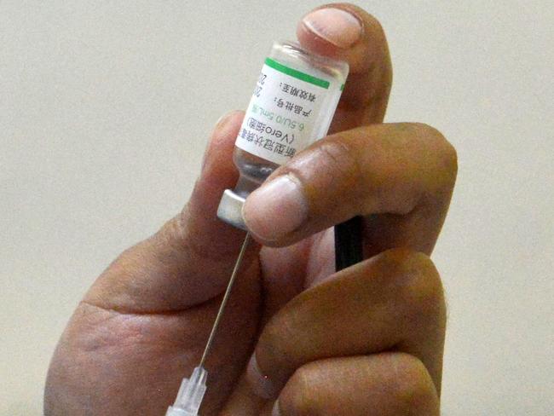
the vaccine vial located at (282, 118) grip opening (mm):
15
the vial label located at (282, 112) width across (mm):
18
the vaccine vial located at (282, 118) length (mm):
36
